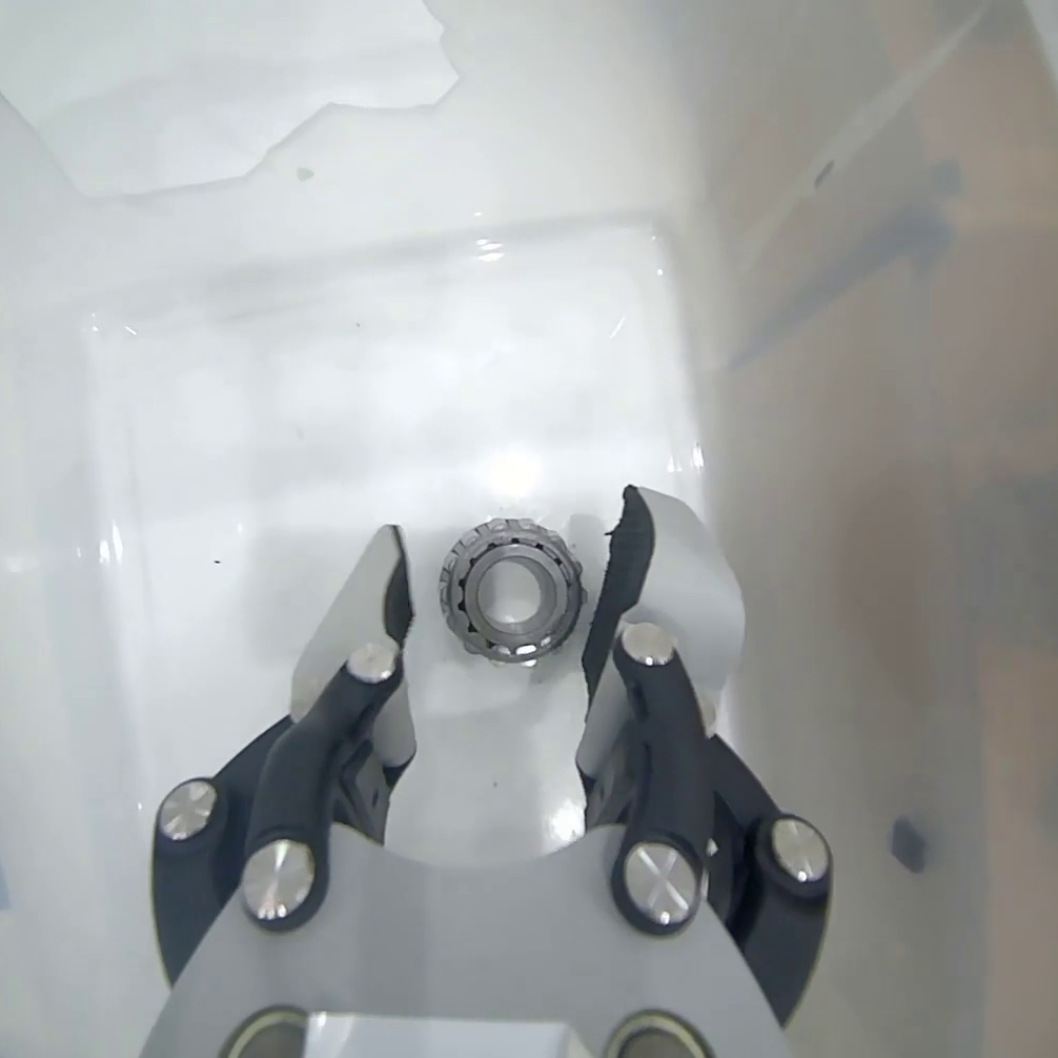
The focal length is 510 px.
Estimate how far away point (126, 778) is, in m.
0.135
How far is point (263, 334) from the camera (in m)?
0.137
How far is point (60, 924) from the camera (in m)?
0.134
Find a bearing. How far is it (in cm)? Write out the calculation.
Position in the image: (514, 609)
Edges: (488, 658), (534, 522)
Size in the image = √((534 - 488)² + (658 - 522)²) = 144 px
Actual size ≈ 3.5 cm
Distance = focal length × actual size / size in the image = 510 × 3.5 / 144 = 12.4 cm
